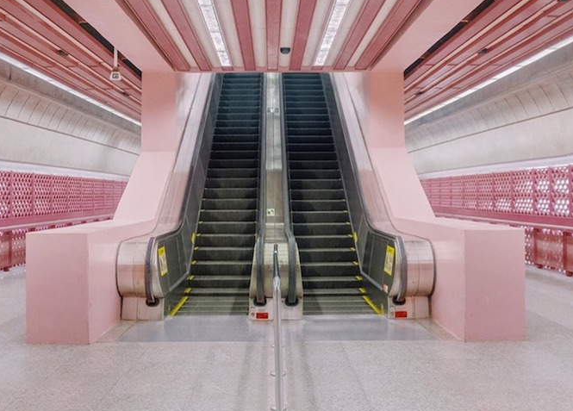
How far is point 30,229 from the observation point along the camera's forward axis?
7.83 meters

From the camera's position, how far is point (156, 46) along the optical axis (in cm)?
508

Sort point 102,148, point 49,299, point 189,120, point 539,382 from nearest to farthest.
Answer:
point 539,382
point 49,299
point 189,120
point 102,148

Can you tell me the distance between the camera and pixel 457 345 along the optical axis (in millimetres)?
3656

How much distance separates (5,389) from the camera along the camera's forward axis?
274cm

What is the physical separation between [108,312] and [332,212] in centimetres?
355

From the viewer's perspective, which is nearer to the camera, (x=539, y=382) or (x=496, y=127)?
(x=539, y=382)

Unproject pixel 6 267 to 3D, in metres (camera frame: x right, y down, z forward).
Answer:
(-4.89, 1.08, 7.19)

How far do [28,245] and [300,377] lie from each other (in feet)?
8.46

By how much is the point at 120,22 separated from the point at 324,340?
3.74 m

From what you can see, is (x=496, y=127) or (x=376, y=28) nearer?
(x=376, y=28)

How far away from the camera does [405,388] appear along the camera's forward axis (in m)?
2.85

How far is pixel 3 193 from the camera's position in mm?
7116

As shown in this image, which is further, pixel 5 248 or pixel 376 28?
pixel 5 248

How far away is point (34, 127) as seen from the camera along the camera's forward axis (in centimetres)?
886

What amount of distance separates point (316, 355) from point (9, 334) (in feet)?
9.33

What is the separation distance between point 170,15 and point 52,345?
333 cm

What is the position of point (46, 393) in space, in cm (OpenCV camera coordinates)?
(-156, 122, 269)

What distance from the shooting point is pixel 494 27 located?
4.71 m

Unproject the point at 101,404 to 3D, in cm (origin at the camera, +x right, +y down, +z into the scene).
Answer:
(-115, 123, 258)

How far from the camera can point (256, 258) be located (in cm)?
449

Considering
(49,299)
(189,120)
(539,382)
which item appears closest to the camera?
(539,382)

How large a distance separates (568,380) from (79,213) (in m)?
9.90
